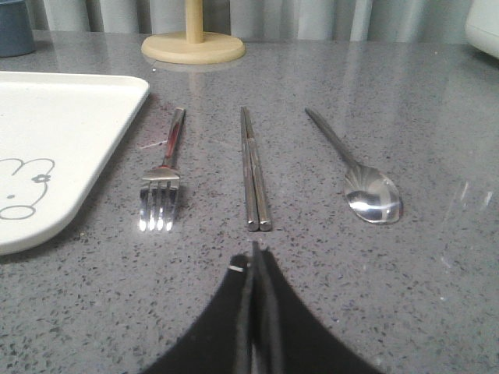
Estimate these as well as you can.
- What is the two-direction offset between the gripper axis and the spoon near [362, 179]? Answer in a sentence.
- Shift 3.1 inches right and 1.1 inches down.
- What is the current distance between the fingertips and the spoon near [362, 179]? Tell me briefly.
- roughly 7.1 inches
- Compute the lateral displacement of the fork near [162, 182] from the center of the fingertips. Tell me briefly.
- For the fork near [162, 182]: 2.3 inches left.
